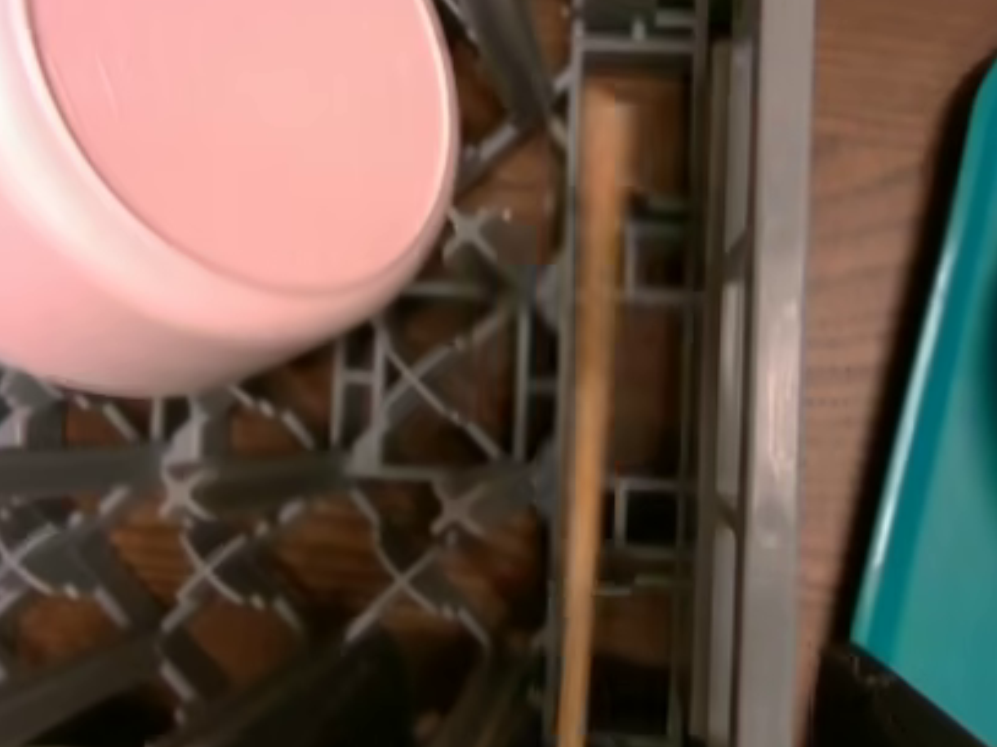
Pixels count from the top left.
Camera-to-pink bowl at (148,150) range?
12.7 cm
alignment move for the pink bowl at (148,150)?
left by 7.5 cm, up by 5.2 cm
